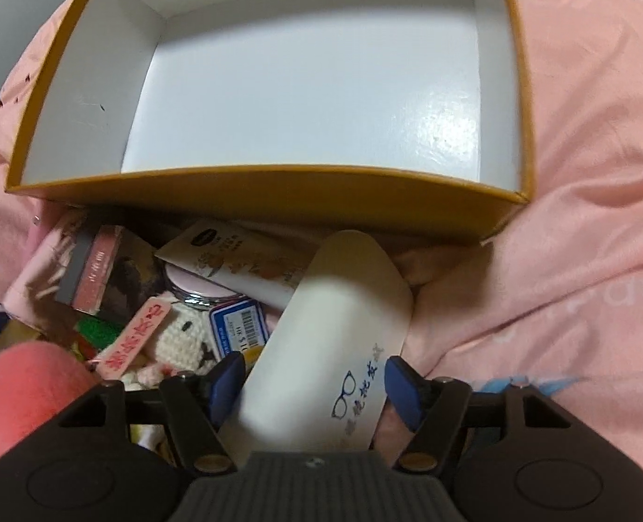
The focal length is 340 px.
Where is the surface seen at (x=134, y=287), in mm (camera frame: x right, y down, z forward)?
(-120, 16, 203)

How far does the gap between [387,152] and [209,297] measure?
14.3cm

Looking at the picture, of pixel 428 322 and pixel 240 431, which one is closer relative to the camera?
pixel 240 431

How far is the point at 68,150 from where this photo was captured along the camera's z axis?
23.0 centimetres

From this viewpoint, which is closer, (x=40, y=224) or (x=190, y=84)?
(x=40, y=224)

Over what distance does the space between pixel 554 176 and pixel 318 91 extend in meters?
0.166

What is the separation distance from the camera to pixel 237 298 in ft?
0.680

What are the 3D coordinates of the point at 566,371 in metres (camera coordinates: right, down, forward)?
(0.081, 0.035, 0.091)

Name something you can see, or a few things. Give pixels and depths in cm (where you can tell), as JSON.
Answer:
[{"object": "open cardboard box", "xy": [275, 194]}, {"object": "barcode label", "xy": [241, 326], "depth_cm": 20.5}, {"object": "white glasses case", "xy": [327, 338]}, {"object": "pink tag", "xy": [135, 338], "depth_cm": 18.7}, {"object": "cream crocheted toy", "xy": [182, 338], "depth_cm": 19.6}]

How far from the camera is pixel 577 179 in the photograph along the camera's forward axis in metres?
0.148

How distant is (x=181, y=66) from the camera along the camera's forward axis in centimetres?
27.5

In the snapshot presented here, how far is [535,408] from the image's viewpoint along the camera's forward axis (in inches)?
2.75

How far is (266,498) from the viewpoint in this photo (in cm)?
4.5

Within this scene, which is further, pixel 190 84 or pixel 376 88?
pixel 190 84

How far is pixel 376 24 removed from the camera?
0.707 ft

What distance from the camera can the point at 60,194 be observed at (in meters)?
0.185

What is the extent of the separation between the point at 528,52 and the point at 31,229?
1.355 ft

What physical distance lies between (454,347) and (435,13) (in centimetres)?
22.7
